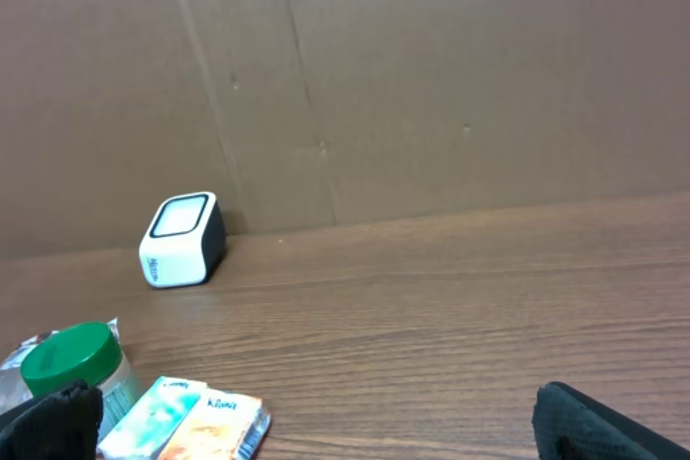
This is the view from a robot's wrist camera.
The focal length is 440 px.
<question>How far in the gripper's pointing direction does the teal packet at x=133, y=444 lie beyond the fingertips, in m?</question>
<answer>Approx. 0.148 m.</answer>
<question>Left or right: where is the teal packet at x=133, y=444 relative to the jaws?</question>
<answer>Left.</answer>
<question>In the wrist cam, what up/down offset separates the end effector's pointing axis from the teal packet at x=133, y=444, in m?</question>
<answer>Down by 0.188 m.</answer>
